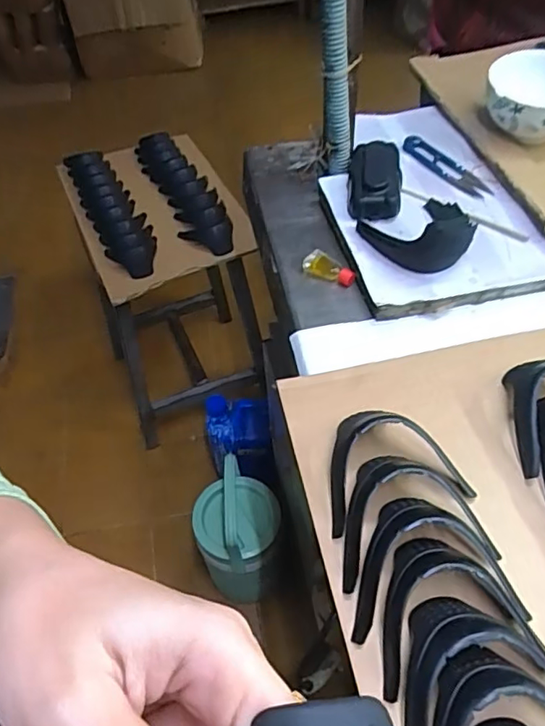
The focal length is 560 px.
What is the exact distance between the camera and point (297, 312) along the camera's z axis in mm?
538

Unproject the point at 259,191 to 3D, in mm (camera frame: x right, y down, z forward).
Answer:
(-16, -191, 642)

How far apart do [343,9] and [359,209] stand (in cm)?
16.9

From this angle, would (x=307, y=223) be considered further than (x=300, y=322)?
Yes

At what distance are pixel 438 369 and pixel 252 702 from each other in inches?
14.52

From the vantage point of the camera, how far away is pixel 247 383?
133.2 cm

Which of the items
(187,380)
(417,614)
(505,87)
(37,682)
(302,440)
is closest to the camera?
(37,682)

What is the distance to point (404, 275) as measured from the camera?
526mm

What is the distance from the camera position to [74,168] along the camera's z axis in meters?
1.16

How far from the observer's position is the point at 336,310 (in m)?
0.54

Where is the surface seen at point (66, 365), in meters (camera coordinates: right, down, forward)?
(-0.590, 0.008, 1.570)

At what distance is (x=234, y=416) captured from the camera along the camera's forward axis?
1.10 meters

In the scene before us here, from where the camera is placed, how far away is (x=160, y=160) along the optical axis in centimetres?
114.1

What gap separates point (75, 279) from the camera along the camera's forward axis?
165.2 centimetres

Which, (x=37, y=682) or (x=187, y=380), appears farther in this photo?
(x=187, y=380)

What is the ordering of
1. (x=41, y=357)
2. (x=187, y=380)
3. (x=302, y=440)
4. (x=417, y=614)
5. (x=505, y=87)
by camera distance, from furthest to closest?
(x=41, y=357), (x=187, y=380), (x=505, y=87), (x=302, y=440), (x=417, y=614)

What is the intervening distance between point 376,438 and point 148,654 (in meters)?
0.31

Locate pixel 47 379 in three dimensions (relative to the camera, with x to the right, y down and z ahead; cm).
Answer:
(-64.9, 5.0, 157.6)

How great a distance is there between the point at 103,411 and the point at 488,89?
1205mm

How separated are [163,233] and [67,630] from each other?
0.97 meters

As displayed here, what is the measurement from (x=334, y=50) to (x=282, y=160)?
0.562ft

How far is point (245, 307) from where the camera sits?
1.57 m

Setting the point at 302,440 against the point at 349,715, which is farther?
the point at 302,440
